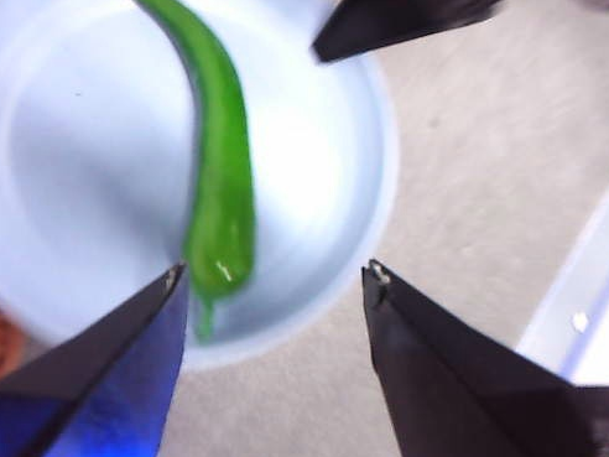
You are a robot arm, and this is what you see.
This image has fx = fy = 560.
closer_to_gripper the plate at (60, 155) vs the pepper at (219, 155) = pepper
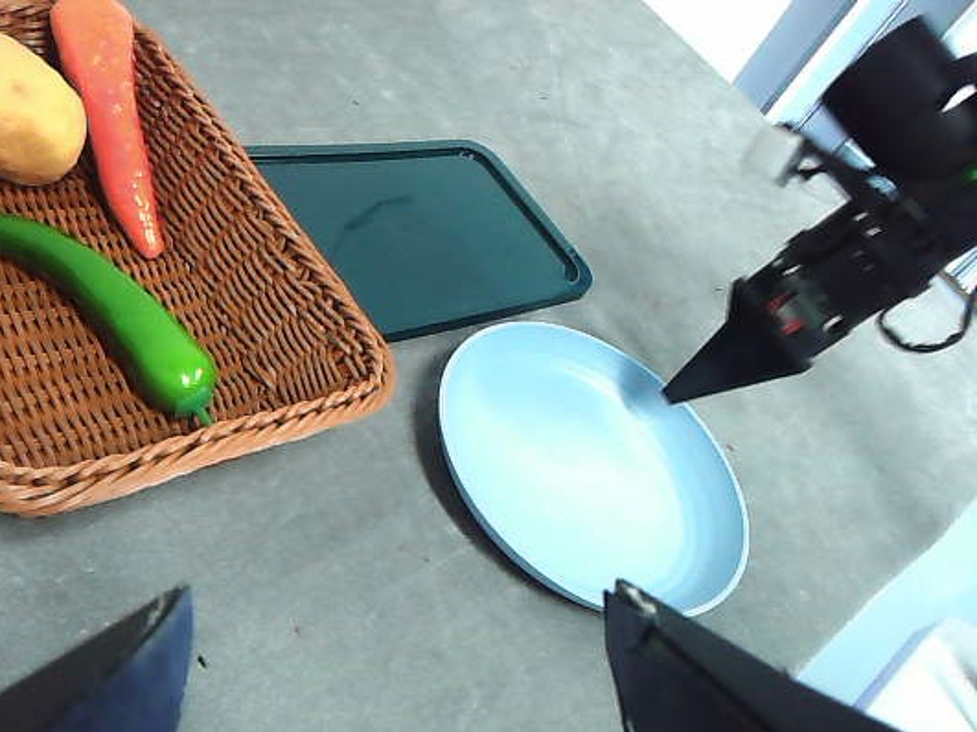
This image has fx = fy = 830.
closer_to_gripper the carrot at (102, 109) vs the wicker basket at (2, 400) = wicker basket
